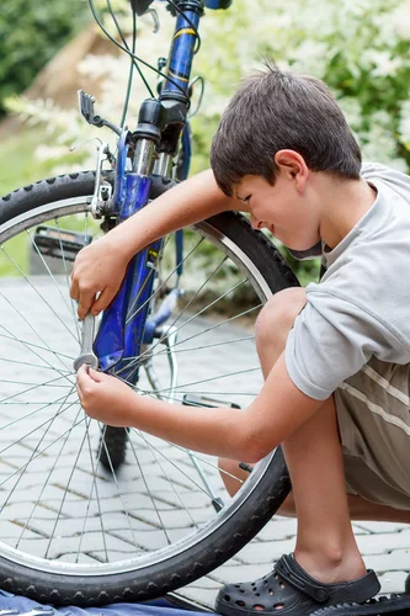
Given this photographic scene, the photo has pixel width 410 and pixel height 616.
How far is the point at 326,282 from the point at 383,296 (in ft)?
0.34

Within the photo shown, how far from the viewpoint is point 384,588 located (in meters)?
2.63

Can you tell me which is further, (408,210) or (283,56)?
(283,56)

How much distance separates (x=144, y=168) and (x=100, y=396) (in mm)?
615

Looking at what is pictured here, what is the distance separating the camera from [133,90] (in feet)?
20.1

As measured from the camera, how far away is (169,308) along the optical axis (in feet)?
10.7

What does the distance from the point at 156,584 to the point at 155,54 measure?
12.8 feet

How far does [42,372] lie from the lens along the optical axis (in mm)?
4635

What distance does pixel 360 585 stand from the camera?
2.36 metres

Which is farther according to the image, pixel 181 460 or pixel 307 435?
pixel 181 460

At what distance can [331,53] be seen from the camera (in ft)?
18.3

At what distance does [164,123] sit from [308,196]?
1.82 feet

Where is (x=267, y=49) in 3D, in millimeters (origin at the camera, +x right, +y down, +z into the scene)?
(300, -1231, 5695)

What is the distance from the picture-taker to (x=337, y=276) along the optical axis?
212cm

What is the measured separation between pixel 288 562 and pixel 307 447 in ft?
0.83

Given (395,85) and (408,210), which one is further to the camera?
(395,85)

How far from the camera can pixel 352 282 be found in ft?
6.82

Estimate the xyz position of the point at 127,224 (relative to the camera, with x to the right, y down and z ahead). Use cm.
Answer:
(-16, -17, 246)

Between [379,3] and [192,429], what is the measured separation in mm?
3936

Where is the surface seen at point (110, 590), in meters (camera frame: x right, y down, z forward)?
(-0.19, 0.58, 2.41)

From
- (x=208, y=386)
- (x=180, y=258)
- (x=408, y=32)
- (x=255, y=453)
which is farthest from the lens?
(x=408, y=32)

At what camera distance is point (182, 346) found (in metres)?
5.09

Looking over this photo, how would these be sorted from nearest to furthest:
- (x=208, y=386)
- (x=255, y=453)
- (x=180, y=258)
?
(x=255, y=453) < (x=180, y=258) < (x=208, y=386)
